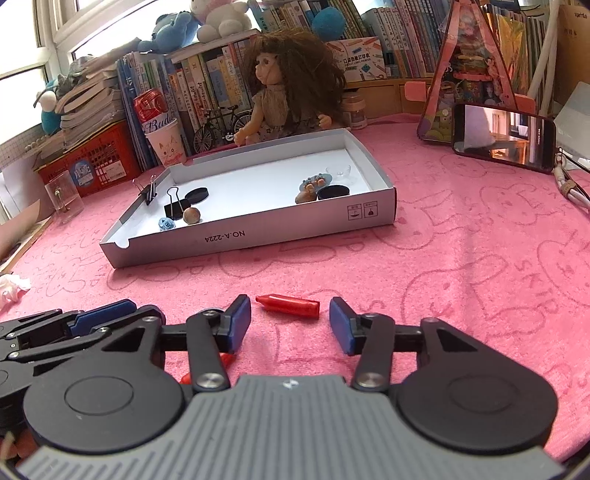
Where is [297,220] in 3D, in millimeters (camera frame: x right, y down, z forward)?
(5, -12, 230)

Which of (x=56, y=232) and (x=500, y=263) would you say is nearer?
(x=500, y=263)

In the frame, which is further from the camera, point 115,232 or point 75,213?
point 75,213

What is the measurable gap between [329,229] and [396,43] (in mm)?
492

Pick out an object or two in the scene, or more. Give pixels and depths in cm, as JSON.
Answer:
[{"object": "red crayon", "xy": [290, 305], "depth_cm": 17.4}]

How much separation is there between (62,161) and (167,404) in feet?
2.716

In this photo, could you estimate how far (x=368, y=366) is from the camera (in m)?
0.063

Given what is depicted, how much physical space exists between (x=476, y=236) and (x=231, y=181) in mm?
323

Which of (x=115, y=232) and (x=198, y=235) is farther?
(x=115, y=232)

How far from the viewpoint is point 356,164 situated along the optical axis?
13.81 inches

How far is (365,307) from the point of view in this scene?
0.170 m

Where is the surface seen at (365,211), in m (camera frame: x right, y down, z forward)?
(0.063, -0.020, 0.226)

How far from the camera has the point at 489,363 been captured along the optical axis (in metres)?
0.053

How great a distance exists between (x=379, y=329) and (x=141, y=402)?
73 millimetres

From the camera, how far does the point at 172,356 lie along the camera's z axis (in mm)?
160

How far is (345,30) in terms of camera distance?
46.9 centimetres

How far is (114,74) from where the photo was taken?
47.1 cm

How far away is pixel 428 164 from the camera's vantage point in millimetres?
324
